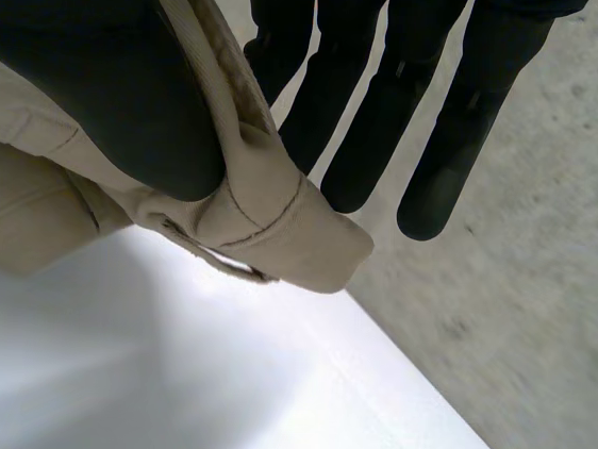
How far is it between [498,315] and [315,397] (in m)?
0.256

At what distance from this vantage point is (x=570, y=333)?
0.461 meters

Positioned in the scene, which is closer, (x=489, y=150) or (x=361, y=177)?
(x=361, y=177)

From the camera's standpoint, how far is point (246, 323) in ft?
1.271

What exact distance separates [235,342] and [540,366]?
35.0cm

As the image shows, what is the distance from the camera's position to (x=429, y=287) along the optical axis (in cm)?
52.6

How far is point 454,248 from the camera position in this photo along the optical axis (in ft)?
1.683

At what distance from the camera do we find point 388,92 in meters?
0.135

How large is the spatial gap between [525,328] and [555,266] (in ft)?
0.255

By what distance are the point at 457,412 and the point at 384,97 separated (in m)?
0.485

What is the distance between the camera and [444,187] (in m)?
0.127

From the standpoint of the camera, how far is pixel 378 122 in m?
0.138

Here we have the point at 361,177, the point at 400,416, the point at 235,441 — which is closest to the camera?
the point at 361,177

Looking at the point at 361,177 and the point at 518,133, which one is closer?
the point at 361,177

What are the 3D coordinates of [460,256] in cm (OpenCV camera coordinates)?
(19.5, 3.9, 51.1)

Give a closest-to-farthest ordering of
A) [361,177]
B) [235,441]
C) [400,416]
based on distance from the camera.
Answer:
[361,177] < [235,441] < [400,416]

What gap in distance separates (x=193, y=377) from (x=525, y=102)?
0.454 metres

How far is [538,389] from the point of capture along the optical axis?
1.554 feet

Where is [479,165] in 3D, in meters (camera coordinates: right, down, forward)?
(0.214, -0.070, 0.501)

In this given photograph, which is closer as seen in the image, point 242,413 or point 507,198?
point 242,413

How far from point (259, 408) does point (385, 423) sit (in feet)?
0.468

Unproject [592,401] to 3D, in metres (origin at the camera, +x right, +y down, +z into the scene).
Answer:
(0.315, 0.191, 0.452)

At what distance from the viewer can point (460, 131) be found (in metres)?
0.125
